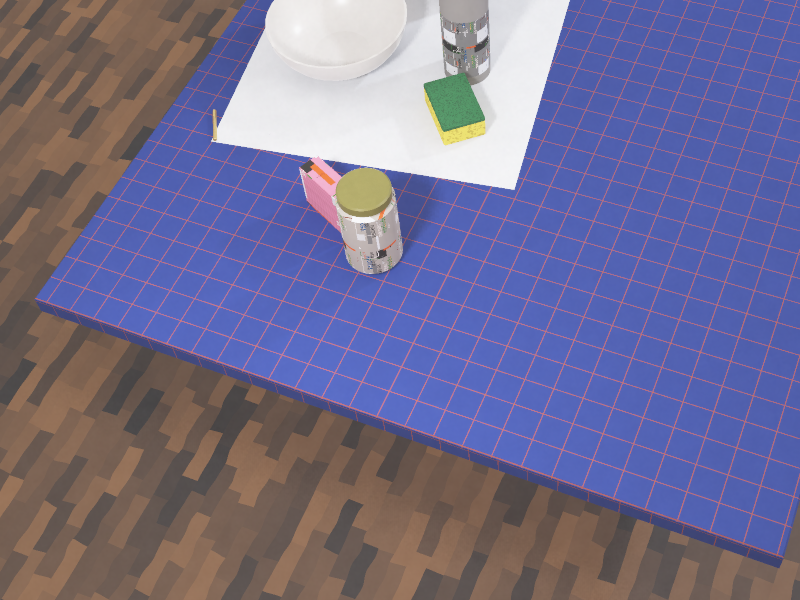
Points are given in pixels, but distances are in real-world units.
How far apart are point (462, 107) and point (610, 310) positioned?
34.9 cm

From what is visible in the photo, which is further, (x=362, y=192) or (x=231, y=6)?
(x=231, y=6)

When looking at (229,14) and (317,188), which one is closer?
(317,188)

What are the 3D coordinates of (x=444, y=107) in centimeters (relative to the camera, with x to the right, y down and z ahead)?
(5.8, -25.1, 159.5)

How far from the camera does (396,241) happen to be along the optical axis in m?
1.463

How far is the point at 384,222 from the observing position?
4.643 ft

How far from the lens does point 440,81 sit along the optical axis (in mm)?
1622

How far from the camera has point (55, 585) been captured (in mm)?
2232

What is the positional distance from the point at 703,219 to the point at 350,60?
0.539 m

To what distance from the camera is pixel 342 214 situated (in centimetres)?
141.3

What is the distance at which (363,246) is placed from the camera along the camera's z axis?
144.2 cm

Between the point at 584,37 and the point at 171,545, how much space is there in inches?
47.34

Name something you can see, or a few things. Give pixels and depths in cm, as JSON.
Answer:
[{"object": "sponge", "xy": [454, 109], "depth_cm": 159.1}]

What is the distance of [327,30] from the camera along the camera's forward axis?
68.37 inches

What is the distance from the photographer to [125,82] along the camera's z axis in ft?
9.714

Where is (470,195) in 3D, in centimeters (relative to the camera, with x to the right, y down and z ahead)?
(8.9, -13.3, 155.0)

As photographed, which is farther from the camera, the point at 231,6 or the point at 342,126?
the point at 231,6

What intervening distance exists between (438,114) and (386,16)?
211 millimetres
